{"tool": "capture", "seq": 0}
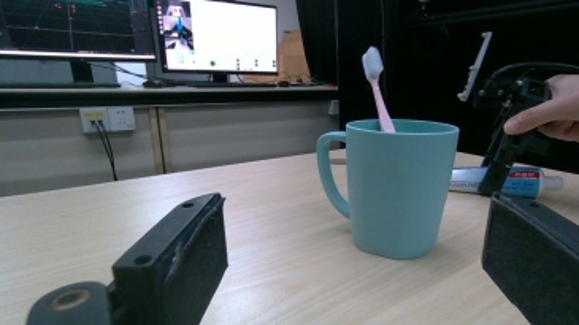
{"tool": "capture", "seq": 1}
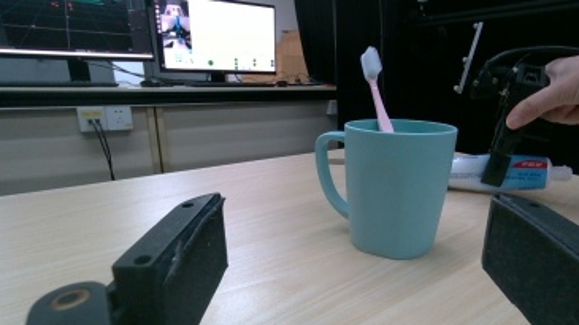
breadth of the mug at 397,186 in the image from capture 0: 0.108 m
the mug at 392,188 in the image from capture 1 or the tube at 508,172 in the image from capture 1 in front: The mug
